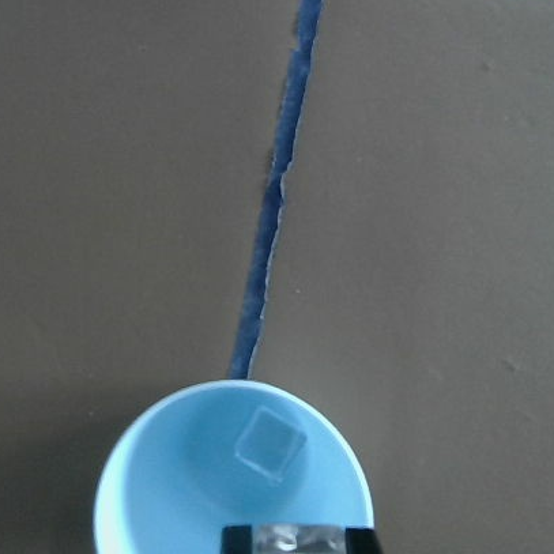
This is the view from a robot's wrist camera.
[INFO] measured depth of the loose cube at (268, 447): 24.9 cm
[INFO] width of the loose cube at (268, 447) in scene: 2.2 cm
